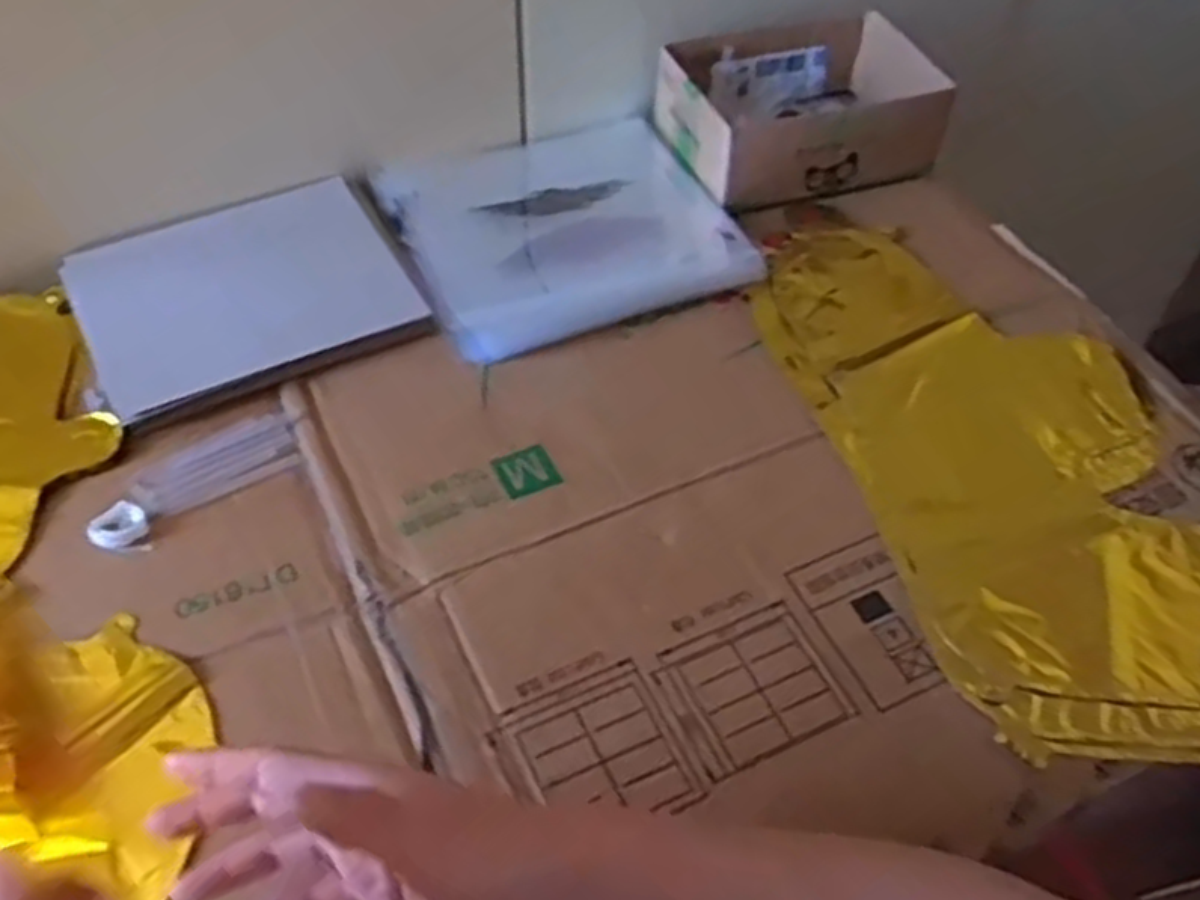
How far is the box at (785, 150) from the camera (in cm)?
78.1
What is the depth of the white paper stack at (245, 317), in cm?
66.7
